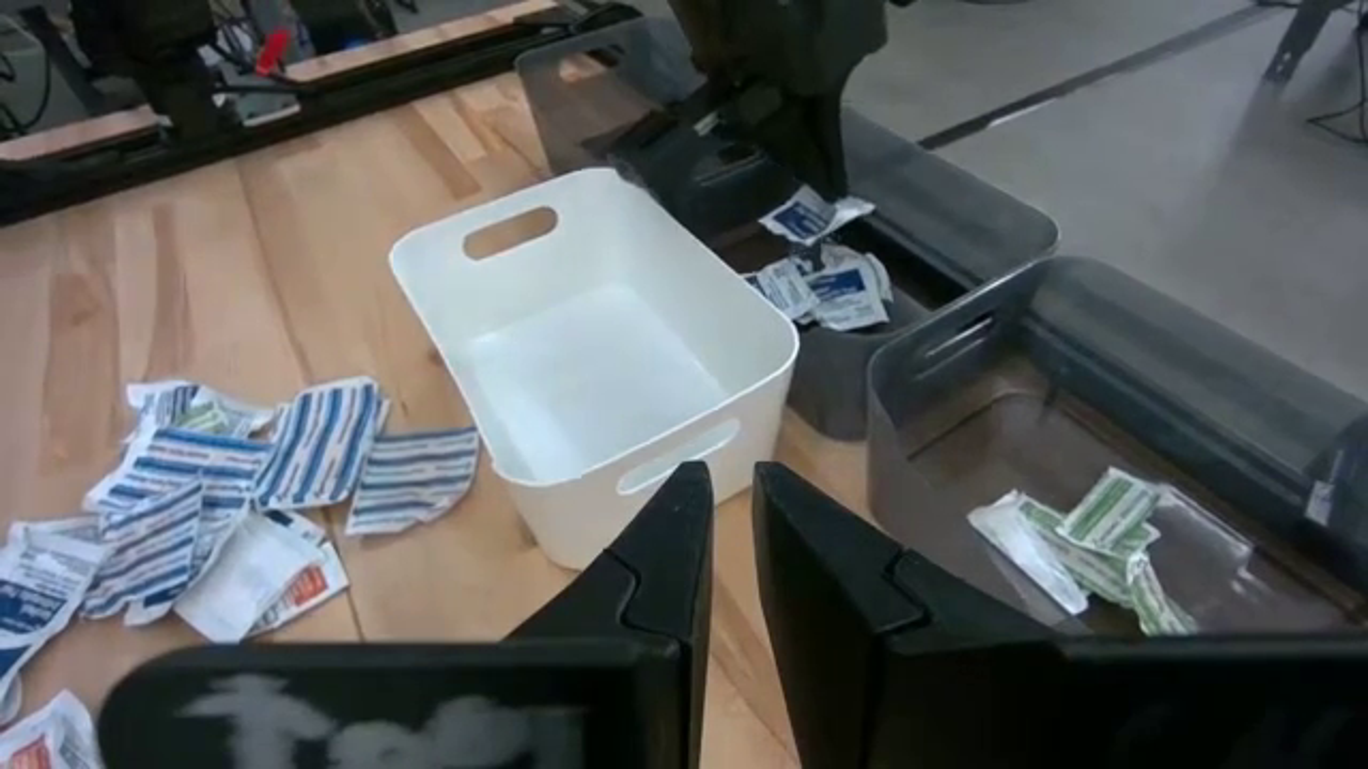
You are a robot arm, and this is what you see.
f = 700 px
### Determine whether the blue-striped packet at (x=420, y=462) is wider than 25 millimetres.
yes

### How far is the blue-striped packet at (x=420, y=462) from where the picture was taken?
360 millimetres

